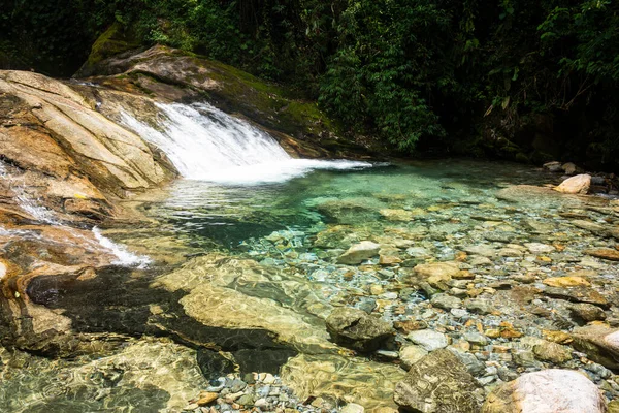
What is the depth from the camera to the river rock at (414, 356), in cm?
289.3
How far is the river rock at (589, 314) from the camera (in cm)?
336.5
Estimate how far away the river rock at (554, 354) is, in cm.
285.2
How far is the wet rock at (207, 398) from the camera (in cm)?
243.8
